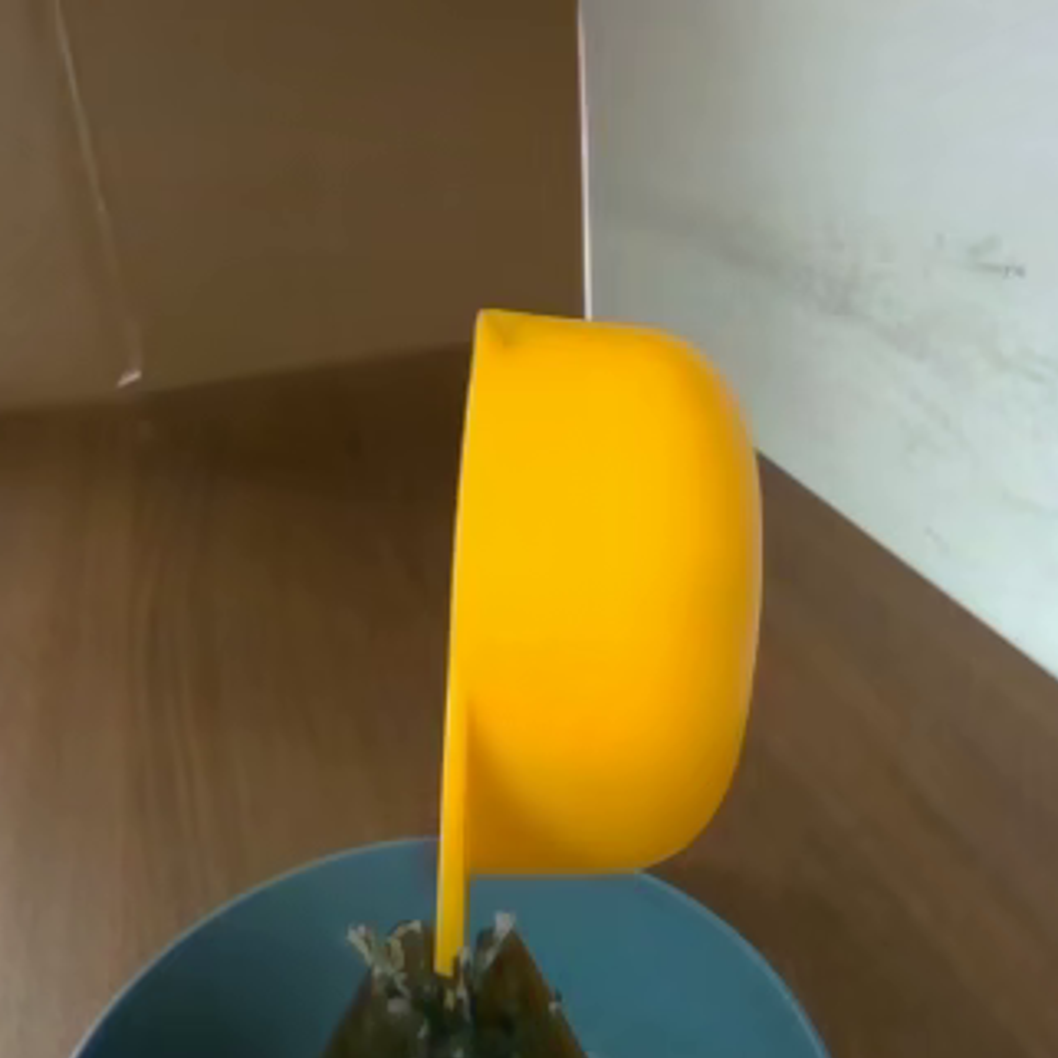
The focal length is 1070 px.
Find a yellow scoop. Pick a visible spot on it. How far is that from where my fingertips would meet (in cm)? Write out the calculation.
Where the fingertips would meet: pixel (465, 981), depth ≈ 9.5 cm
Yellow scoop: pixel (602, 622), depth ≈ 9.5 cm
Forward = object depth - fingertip depth = 9.5 - 9.5 = 0.0 cm
Right of the fingertips ≈ 1.2 cm
Down from the fingertips ≈ -3.2 cm
Distance = √(forward² + right² + down²) = √(0.0² + 1.2² + (-3.2)²) = 3.4 cm
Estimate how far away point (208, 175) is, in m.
0.857
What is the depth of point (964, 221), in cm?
50.7
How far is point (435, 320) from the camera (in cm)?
97.1
